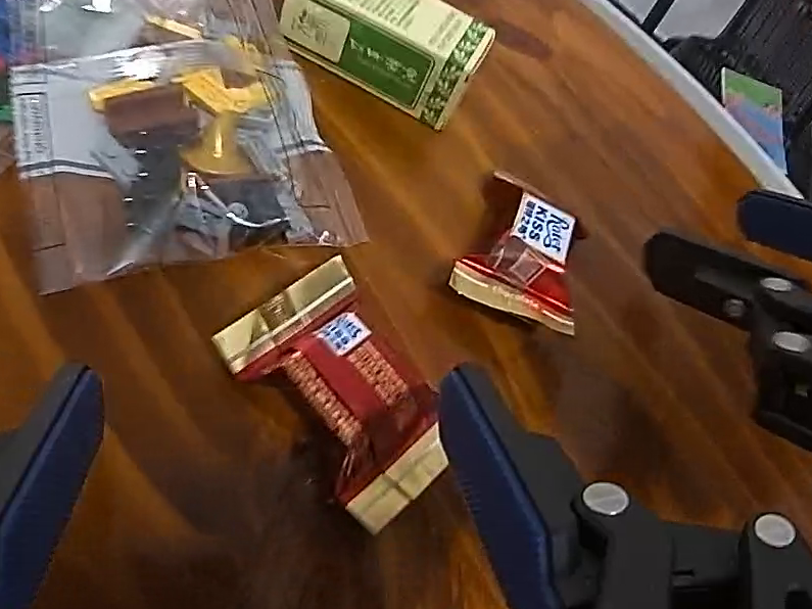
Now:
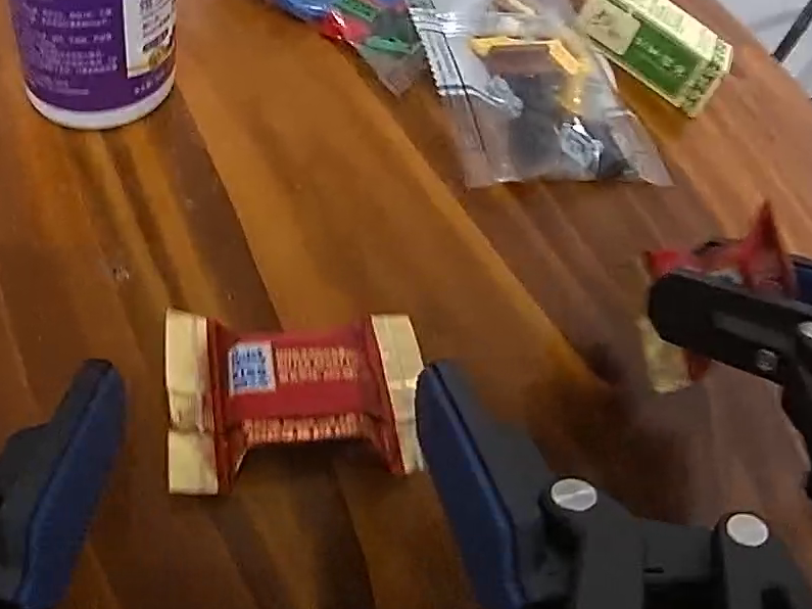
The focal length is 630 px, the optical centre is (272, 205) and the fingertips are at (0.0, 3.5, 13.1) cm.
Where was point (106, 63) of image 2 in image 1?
out of view
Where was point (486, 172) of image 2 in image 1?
[63, 274]
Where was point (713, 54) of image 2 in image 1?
[455, 49]
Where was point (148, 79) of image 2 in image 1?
out of view
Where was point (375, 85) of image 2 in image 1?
out of view
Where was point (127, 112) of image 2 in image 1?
out of view
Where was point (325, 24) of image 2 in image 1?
out of view
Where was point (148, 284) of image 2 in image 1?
out of view
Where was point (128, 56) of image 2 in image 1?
out of view
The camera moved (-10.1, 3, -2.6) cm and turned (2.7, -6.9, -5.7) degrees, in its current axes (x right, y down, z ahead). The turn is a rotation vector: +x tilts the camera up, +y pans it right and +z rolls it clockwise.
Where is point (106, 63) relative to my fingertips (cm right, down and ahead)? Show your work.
Match in image 1: out of view, so can't triangulate
Depth ≈ 16.3 cm
Right of the camera ≈ -4.5 cm
Down from the camera ≈ -3.8 cm
Offset = (right, down, depth) - fingertips = (-4.5, -3.8, 16.3) - (0.0, 3.5, 13.1) = (-4.5, -7.3, 3.2) cm
Would closing now pinch that exact spot? no
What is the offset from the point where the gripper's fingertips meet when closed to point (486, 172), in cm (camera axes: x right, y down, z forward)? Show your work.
Match in image 1: (63, 274)
Lens distortion: small
With the camera's turn undone = (63, 274) rotated by (-2.7, 6.9, 5.7) degrees = (136, 285)
Shift in x = 136 - 486 = -350 px
Pixels from centre = 136 - 272 = -136 px
Depth = (focal length * move right - pixels from centre * move ahead) / shift = (630 * (-10.1) - (-136) * (-2.6)) / (-350) = (-6363 - 353.6) / (-350) = -6716.6 / (-350) = 19.2 cm
Right of the camera ≈ 6.8 cm
Down from the camera ≈ -1.0 cm
Offset = (right, down, depth) - fingertips = (6.8, -1.0, 19.2) - (0.0, 3.5, 13.1) = (6.8, -4.5, 6.1) cm
Would closing now pinch that exact spot? no
